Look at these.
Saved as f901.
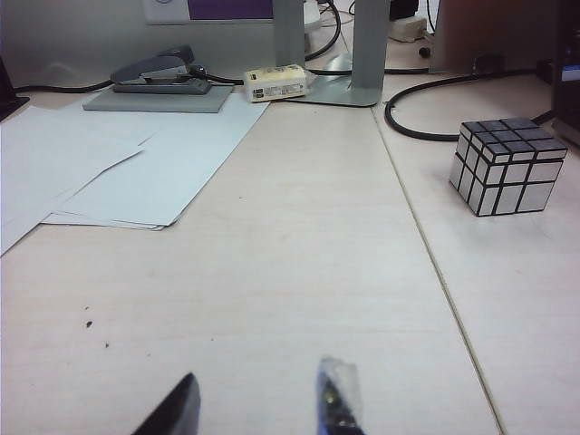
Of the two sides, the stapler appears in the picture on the left.
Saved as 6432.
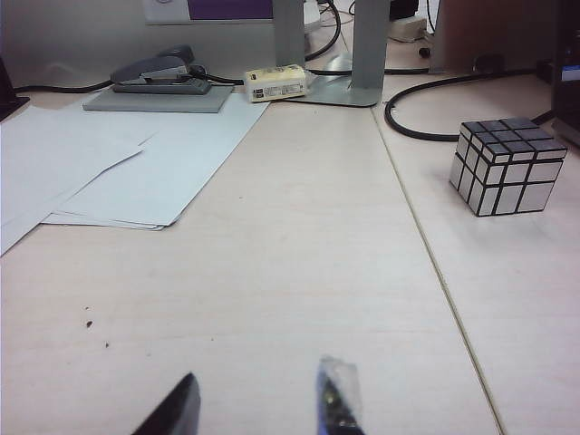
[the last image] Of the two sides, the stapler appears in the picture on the left.
